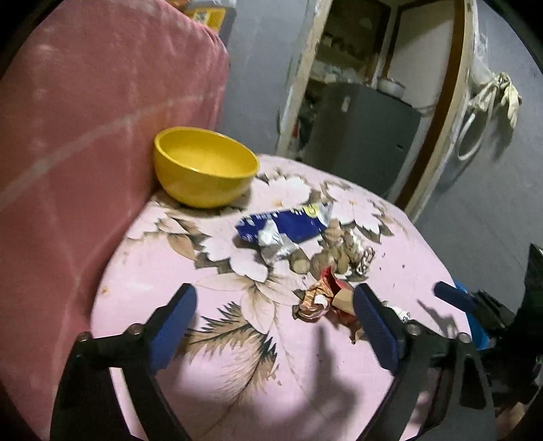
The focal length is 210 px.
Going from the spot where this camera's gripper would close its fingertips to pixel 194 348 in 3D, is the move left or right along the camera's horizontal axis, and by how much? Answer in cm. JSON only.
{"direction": "left", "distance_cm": 5.2}

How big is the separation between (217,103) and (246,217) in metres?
0.36

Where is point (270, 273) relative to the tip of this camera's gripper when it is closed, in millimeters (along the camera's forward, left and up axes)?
(55, 2, -6)

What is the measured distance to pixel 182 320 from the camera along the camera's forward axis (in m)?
0.09

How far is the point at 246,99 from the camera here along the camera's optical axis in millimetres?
549

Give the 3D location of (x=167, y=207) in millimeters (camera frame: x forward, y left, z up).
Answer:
(220, 122, 25)

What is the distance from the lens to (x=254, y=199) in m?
0.29

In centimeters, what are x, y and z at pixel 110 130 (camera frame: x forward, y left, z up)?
(11.2, 12.7, 7.6)

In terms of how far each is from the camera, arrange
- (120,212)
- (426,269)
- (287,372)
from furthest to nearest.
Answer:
1. (426,269)
2. (120,212)
3. (287,372)

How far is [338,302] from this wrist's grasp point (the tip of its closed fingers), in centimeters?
5.6

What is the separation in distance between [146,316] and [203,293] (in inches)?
1.96

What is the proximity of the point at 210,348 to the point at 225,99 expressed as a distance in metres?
0.65

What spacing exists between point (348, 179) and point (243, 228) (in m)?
1.09

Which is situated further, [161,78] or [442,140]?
[442,140]

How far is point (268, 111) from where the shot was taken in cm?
58.1

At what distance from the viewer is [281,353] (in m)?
0.13

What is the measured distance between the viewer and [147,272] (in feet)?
0.49

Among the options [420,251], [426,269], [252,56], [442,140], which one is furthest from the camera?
[442,140]

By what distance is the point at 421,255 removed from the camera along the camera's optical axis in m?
0.26

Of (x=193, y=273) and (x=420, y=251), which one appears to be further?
(x=420, y=251)

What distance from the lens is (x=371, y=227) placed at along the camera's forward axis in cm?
28.5

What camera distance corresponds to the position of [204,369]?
0.11 metres

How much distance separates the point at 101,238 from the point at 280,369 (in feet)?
0.60

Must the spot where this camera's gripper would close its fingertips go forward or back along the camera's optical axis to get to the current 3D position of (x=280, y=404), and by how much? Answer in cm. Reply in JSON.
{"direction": "back", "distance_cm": 3.1}

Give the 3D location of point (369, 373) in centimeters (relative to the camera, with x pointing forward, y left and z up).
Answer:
(12.3, -7.6, -11.5)

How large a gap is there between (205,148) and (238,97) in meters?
0.38

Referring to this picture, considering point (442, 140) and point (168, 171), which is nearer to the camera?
point (168, 171)
